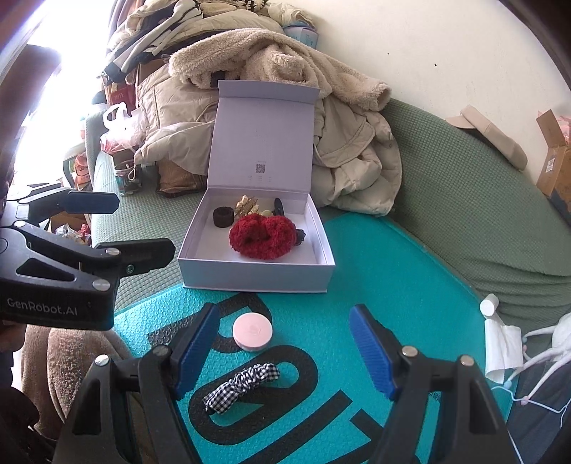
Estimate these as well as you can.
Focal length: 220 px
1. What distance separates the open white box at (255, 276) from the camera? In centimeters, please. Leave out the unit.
30.8
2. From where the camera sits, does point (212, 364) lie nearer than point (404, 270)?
yes
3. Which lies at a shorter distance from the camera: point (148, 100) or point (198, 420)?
point (198, 420)
